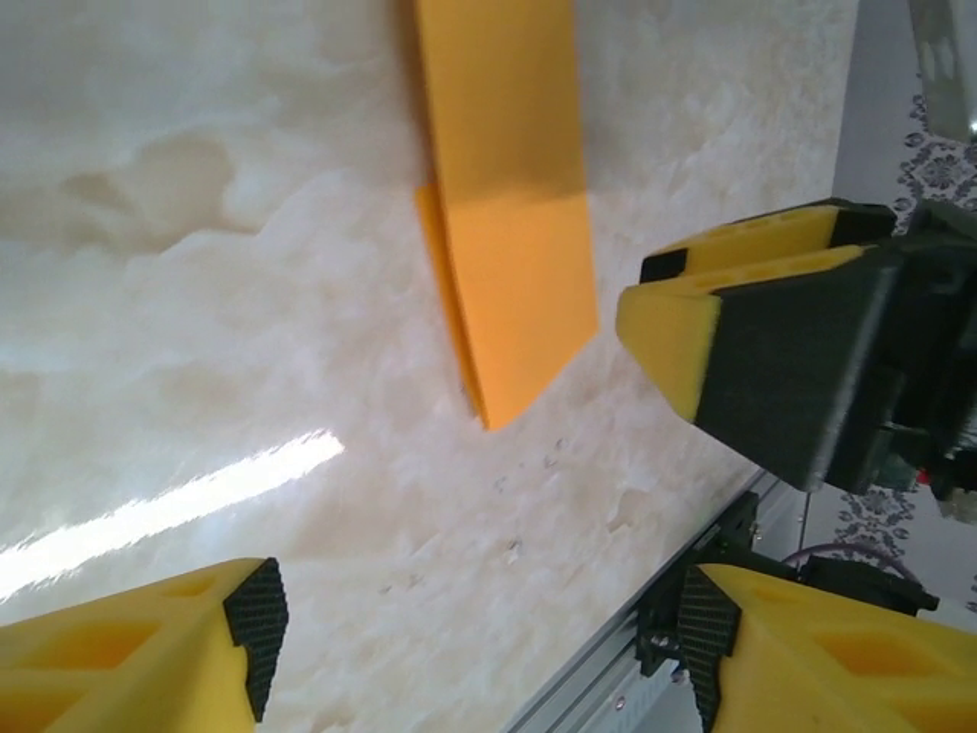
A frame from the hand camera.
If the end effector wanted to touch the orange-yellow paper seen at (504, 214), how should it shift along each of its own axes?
0.8 centimetres right; 2.4 centimetres up; 16.9 centimetres forward
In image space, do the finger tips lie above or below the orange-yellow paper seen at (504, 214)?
below
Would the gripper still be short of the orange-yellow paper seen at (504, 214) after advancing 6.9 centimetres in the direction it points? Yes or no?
yes
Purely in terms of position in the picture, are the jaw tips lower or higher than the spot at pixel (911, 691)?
higher
